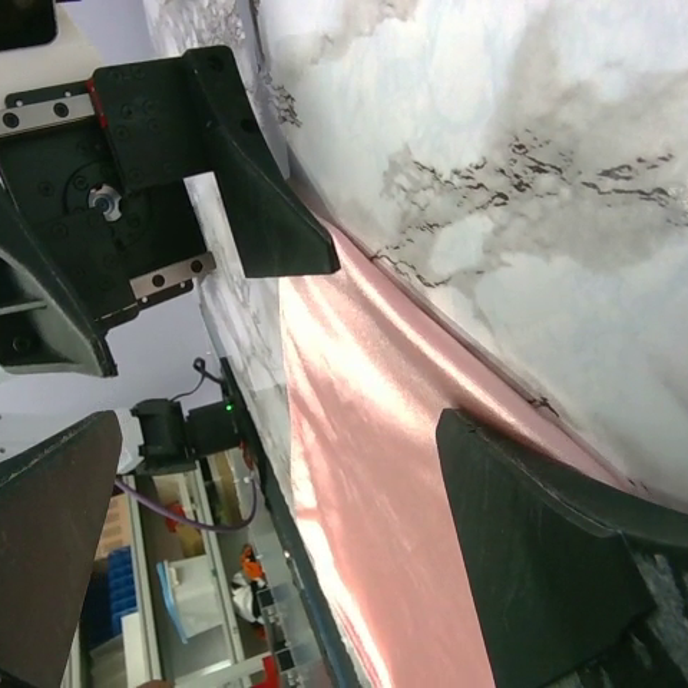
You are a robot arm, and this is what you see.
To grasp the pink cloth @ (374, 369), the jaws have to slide right.
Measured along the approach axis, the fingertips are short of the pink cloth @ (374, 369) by 3.7 cm.
